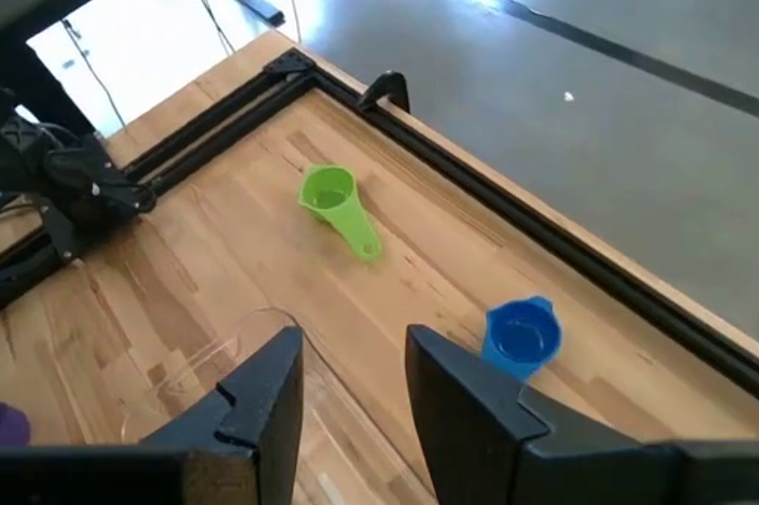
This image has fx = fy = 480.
The dark blue cup seen at (522,329), left or right of the fingertips, and how much? Roughly is fine. Answer: Maybe 178 millimeters right.
How far away along the pointing direction is the dark blue cup seen at (522,329) from the gripper fingertips? Roughly is fine. Answer: 289 millimeters in the pointing direction.
